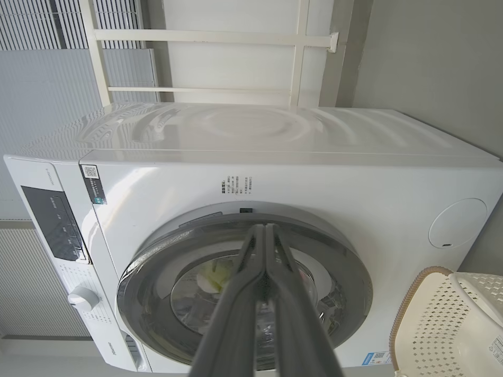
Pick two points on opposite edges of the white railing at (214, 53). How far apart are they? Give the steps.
Real size ≈ 76.4 cm
Edges: (90, 53), (303, 53)
Size in the image = 303 - 90 = 213 px
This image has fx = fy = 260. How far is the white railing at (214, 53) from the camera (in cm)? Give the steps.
Depth = focal length · real size / size in the image = 260 · 76.4 / 213 = 93.3 cm
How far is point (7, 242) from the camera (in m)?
1.394
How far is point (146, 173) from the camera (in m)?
0.366
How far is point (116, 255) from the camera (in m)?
0.450
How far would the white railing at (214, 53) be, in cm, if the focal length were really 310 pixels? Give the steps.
Depth = focal length · real size / size in the image = 310 · 76.4 / 213 = 111.2 cm
